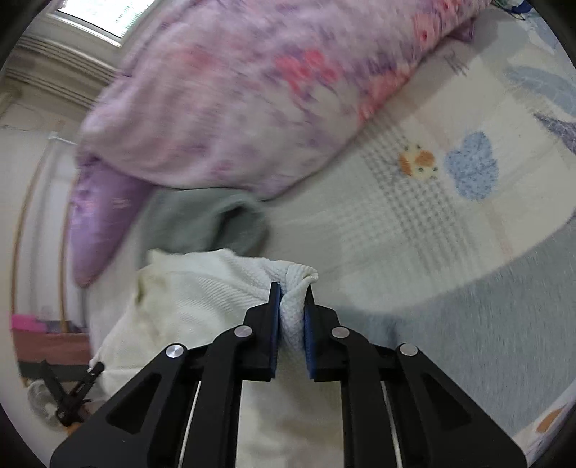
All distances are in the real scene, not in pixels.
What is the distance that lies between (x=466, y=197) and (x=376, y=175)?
8.4 cm

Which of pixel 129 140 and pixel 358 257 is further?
pixel 129 140

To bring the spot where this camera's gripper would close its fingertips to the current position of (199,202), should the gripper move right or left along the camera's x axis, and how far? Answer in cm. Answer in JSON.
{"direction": "left", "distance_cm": 10.4}

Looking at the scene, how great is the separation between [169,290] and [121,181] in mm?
278

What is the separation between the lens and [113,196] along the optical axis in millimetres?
361

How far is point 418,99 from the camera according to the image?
0.540 ft

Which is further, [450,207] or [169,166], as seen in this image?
[169,166]

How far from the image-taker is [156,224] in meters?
0.280

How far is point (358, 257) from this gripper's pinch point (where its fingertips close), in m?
0.080

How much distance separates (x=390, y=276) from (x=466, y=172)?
0.372ft

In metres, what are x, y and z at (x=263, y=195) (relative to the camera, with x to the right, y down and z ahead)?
(-0.025, -0.041, 0.227)

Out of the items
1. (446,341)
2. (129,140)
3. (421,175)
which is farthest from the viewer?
(129,140)

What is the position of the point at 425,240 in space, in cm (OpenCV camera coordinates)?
(11.0, 0.4, 15.2)

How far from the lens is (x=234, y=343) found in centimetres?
6.9

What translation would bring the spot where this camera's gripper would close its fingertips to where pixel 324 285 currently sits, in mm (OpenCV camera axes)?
(31, 8, 63)

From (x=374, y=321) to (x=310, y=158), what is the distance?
0.503 ft

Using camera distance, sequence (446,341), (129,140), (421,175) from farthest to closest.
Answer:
(129,140) > (421,175) > (446,341)

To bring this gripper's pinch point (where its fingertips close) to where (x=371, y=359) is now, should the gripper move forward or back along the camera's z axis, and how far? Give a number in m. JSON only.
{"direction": "back", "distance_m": 0.070}

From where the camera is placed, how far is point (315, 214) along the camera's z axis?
0.208 metres

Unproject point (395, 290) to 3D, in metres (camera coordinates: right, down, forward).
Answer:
(0.086, 0.044, 0.159)

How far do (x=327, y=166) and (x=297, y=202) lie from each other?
0.153ft

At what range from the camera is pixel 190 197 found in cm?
25.1

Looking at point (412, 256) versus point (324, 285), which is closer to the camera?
point (412, 256)

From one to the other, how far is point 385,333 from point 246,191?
18.8cm

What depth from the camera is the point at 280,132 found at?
0.593ft

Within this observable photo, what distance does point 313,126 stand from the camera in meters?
0.174

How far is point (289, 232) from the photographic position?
0.719 ft
